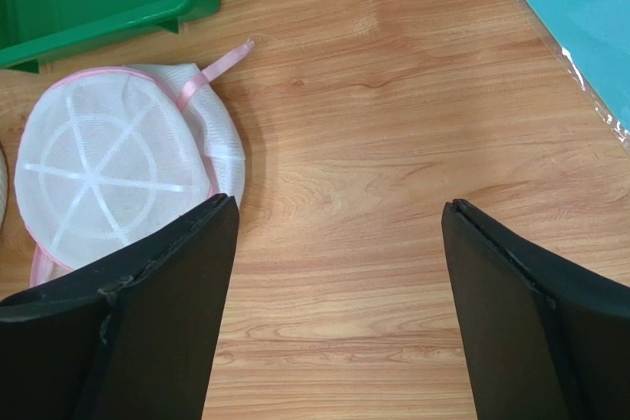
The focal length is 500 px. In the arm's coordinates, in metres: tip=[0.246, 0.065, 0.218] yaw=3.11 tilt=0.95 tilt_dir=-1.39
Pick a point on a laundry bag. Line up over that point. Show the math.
Laundry bag: pixel (132, 147)
Going straight down, the gripper lands at: (424, 180)
Error right in the picture ~ -0.196 m
Error up in the picture ~ 0.025 m
Picture right, in the arm's axes = (cos(yaw), sin(yaw)) = (cos(3.11), sin(3.11)) = (-1.000, 0.032)
Picture up, in the arm's axes = (-sin(yaw), cos(yaw)) = (-0.032, -1.000)
Move = error right * picture right + error up * picture up = -0.196 * (-1.000, 0.032) + 0.025 * (-0.032, -1.000) = (0.195, -0.031) m
Target = tip + move = (0.246, 0.065) + (0.195, -0.031) = (0.441, 0.034) m
Distance to move = sqrt(0.195**2 + (-0.031)**2) = 0.197 m
Lined up already (within 0.02 m)? 0.197 >= 0.02, so no
